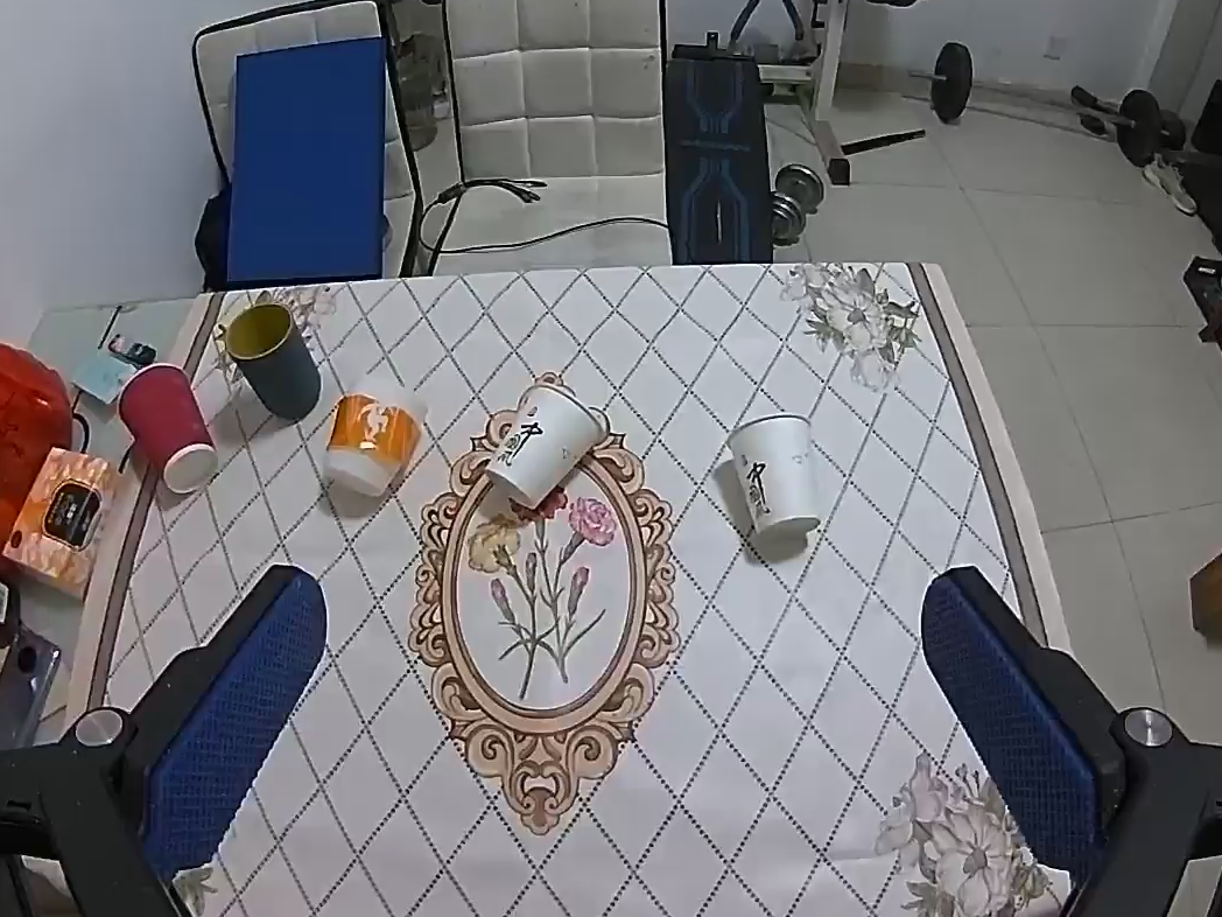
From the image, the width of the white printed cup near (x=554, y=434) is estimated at 6.0cm.
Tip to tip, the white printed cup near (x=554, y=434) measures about 9.6cm.
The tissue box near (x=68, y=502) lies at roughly 52.1cm from the camera.
